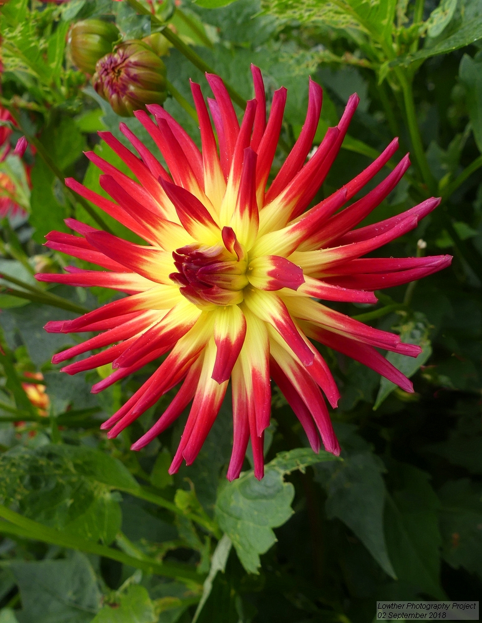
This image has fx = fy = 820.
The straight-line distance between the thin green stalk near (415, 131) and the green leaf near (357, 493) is 5.5 inches.
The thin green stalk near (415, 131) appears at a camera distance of 12.1 inches.
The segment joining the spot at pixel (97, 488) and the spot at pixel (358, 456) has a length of 4.1 inches.
